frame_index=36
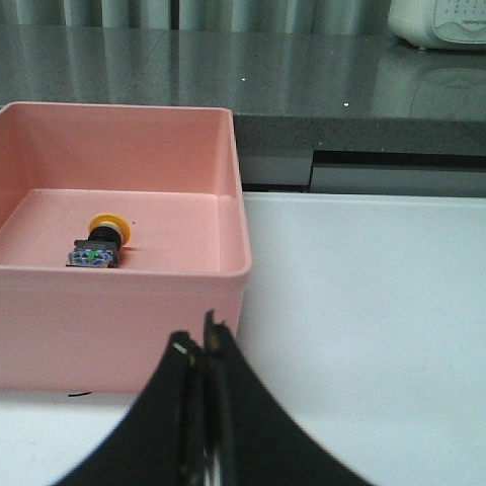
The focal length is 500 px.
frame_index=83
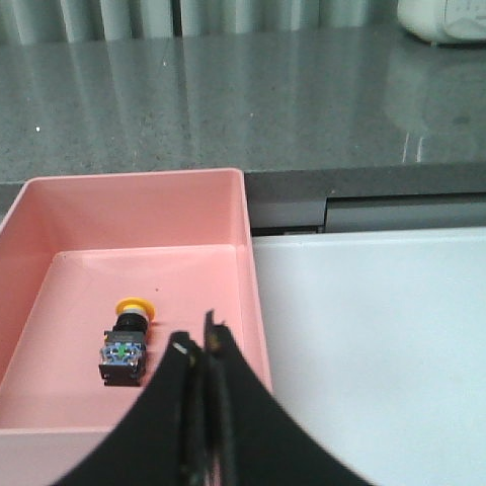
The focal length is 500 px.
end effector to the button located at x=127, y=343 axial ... 11 in
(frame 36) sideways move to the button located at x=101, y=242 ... left 3 in
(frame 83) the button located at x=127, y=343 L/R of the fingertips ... left
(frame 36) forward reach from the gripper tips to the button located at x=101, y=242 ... 11 in
